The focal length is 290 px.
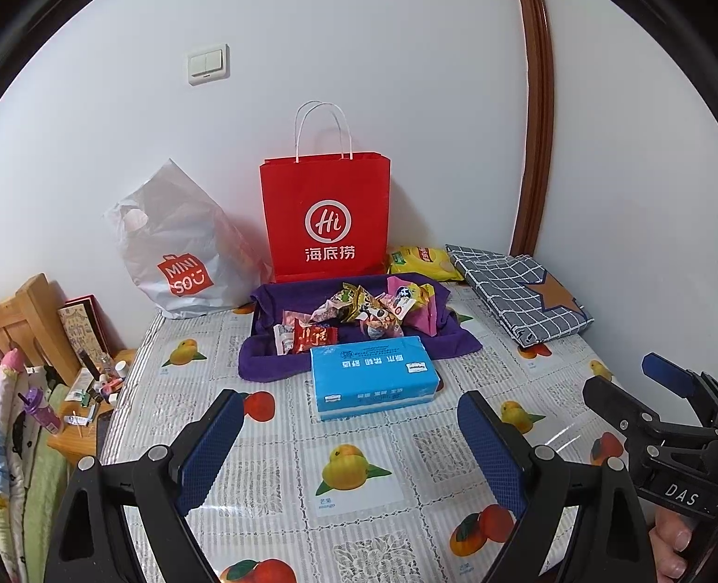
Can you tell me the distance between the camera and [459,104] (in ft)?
1.81

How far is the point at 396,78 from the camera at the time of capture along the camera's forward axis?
1.641ft

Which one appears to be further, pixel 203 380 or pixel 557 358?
pixel 557 358

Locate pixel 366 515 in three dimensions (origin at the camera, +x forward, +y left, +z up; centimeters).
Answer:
(23.3, -0.9, -23.2)

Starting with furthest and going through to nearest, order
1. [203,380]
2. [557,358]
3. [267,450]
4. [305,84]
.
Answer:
[305,84] > [557,358] > [203,380] > [267,450]

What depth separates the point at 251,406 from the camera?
0.35 metres

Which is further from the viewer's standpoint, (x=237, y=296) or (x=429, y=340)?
(x=237, y=296)

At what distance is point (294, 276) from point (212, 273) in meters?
0.17

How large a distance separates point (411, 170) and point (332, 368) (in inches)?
19.57

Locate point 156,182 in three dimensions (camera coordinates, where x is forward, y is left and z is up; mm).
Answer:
(326, 298, 170)

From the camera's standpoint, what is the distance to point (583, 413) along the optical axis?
0.32 meters

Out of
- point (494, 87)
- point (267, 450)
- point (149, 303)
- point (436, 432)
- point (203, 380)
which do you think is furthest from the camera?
point (149, 303)

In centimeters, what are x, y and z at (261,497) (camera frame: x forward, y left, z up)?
(24.1, 10.6, -22.5)

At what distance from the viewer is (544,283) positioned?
61.0 cm

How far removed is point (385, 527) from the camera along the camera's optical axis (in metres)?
0.22

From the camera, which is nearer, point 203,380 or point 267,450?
point 267,450

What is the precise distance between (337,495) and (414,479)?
0.289 feet

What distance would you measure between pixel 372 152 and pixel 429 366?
18.49 inches

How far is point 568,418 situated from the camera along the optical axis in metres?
0.32

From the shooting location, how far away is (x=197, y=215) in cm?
41.2

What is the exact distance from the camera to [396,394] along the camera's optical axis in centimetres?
33.6

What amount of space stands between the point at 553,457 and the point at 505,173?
31.14 inches

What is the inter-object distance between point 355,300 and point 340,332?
0.06 m
